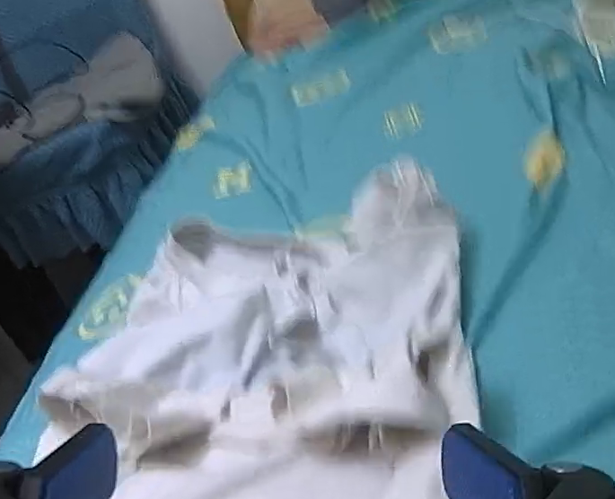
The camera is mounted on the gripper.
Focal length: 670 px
how far away is pixel (153,109) from the camera in this shot
[1] 81.6 centimetres
[2] 56.4 centimetres
[3] 118.3 centimetres
Answer:
3
what is distance of pixel (30,166) to the camera
[1] 62.9 centimetres
[2] 35.4 centimetres
[3] 111.6 centimetres
[4] 20.0 centimetres
Answer:
3
What's the camera depth reading for pixel (607,48)?
[1] 66.0 centimetres
[2] 125.5 centimetres
[3] 18.2 centimetres
[4] 34.7 centimetres
Answer:
1
Can you tell how far pixel (379,380) is from the camera?
[1] 99.7 centimetres
[2] 49.1 centimetres
[3] 70.0 centimetres
[4] 34.5 centimetres
Answer:
4
Hey, which is nearer the camera, pixel (316,477) or pixel (131,275)?
[1] pixel (131,275)
[2] pixel (316,477)
Answer:
2
Range to pixel (181,188)?
[1] 37.8 centimetres
[2] 74.9 centimetres
Answer:
2
Judging from the image, how far is pixel (607,48) from pixel (316,477)?
[1] 109.6 centimetres
[2] 58.0 centimetres
[3] 207.0 centimetres
Answer:
2
